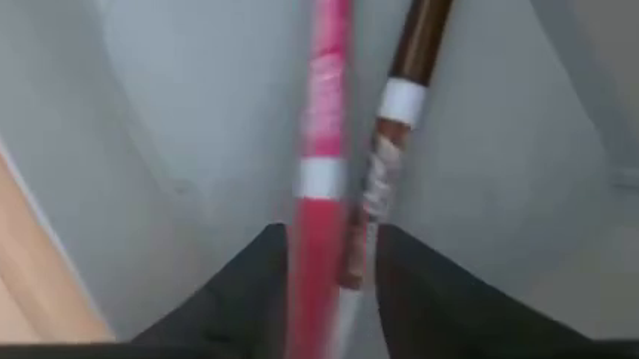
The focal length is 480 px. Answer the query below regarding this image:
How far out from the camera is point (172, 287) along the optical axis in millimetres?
149

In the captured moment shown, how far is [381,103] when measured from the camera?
5.42 inches

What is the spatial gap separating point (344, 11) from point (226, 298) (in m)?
0.091

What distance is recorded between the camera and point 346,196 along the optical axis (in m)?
0.138

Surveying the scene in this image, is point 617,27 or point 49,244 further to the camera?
point 49,244

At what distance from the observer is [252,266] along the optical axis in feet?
0.263

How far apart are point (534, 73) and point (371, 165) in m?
0.054

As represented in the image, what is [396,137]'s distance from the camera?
0.136m

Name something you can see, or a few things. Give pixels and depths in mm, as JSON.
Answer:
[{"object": "brown marker", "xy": [404, 88], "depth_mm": 134}, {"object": "pink marker", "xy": [320, 192], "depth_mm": 129}]

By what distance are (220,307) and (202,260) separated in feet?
0.275

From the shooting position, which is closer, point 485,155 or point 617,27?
point 617,27

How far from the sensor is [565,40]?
5.34 inches

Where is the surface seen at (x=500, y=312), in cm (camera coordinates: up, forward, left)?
(-1.8, 6.9, -2.5)

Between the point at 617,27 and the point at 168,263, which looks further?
the point at 168,263

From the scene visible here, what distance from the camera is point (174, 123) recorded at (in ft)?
0.464

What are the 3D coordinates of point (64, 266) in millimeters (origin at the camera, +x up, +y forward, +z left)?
(-28, 147, 81)

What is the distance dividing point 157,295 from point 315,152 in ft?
0.227

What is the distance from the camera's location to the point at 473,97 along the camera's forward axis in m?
0.142
